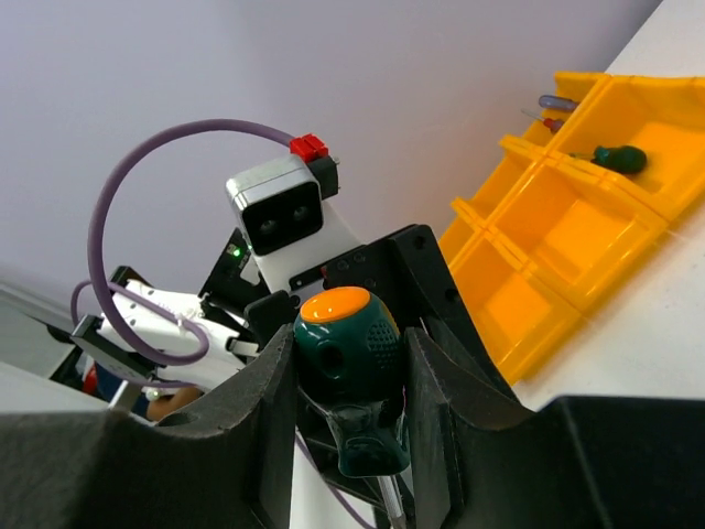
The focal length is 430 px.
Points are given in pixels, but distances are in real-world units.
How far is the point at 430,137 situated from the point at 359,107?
0.426 ft

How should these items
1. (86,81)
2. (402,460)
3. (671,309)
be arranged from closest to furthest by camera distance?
(402,460)
(671,309)
(86,81)

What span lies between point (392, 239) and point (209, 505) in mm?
181

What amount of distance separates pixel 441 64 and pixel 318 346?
67.3 centimetres

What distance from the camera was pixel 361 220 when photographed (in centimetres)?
78.7

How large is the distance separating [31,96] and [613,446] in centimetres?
85.2

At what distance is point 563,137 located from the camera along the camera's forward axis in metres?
0.543

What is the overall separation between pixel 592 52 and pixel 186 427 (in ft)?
2.760

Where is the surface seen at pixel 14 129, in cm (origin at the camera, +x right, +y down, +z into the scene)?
(-53.7, -21.6, 67.1)

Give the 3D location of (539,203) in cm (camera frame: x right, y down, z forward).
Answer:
(24.3, -8.6, 57.8)

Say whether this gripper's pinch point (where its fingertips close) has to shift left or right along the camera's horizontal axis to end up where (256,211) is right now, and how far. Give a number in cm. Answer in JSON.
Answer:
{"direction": "left", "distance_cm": 4.7}

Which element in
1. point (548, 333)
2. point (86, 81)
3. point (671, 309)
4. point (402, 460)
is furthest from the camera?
point (86, 81)

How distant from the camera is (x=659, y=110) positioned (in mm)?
501

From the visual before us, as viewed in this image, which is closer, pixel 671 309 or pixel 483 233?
pixel 671 309

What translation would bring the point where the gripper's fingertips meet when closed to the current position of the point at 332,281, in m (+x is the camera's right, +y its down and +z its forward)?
(-0.011, -0.016, 0.078)

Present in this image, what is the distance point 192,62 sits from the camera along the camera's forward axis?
0.652m

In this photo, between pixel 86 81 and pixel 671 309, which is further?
pixel 86 81

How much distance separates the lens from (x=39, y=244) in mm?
752

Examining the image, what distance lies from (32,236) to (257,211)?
2.450ft

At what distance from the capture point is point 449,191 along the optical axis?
0.778m

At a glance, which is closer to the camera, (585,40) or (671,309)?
(671,309)

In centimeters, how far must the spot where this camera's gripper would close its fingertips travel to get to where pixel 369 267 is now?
8.8

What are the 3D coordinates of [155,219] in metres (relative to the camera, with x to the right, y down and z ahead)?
(-0.351, -0.083, 0.750)

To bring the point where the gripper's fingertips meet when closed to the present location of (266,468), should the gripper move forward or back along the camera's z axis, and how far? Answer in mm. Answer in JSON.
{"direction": "back", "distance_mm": 62}

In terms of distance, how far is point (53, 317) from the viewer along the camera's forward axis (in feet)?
2.637

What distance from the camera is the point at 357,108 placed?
703 millimetres

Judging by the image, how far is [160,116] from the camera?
2.236ft
